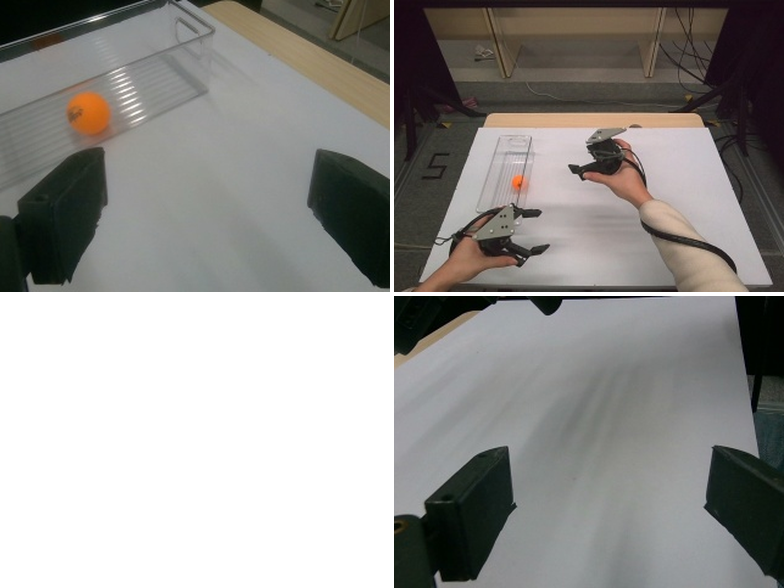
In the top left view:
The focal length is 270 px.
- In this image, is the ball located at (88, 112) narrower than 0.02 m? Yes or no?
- no
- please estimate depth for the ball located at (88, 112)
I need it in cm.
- 23.7 cm, roughly.
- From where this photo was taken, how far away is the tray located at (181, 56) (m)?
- Approximately 0.247 m.
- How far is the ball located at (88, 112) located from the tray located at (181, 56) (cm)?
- Best guess: 9.8 cm.
